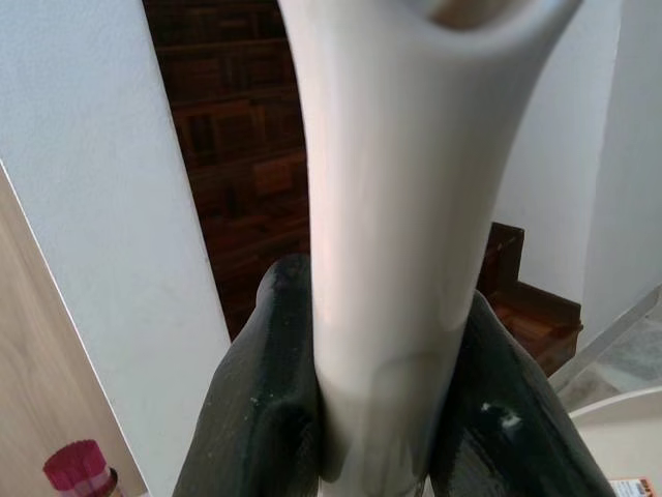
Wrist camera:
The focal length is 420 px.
Input: distance camera the point at 138,403
(Unit: millimetres) Just the number.
Output: 482
Input: Tell me the distance between the camera and the point at 185,300. (Unit: millimetres) Just the number.
Output: 476
Input: How far into the scene is the point at 134,381, counting from the camera? (Unit: millimetres) Just the number.
Output: 473
Input: Find the distance between the point at 20,280 and the point at 185,300. (Unit: millimetres) Just the number.
Output: 519
